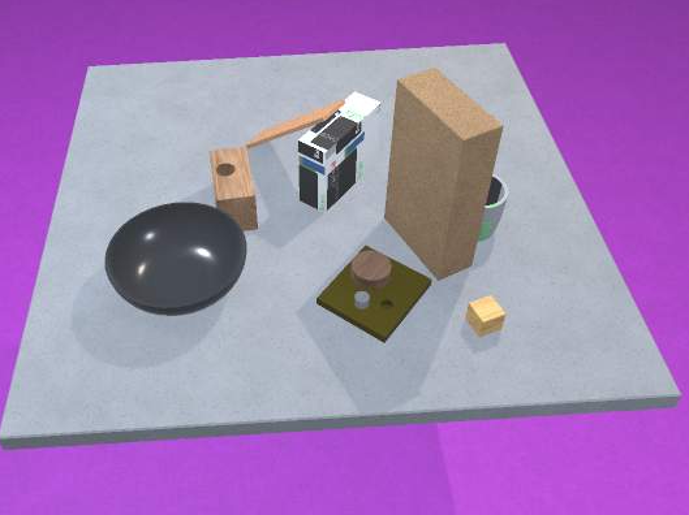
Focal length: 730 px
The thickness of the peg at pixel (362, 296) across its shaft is 18 mm.
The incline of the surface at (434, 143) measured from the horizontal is 90°.
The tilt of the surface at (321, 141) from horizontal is 1°.
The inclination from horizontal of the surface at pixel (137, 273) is 34°.
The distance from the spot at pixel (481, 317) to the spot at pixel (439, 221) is 127 mm.
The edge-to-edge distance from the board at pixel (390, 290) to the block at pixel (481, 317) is 61 mm.
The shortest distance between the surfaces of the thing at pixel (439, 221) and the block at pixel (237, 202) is 182 mm.
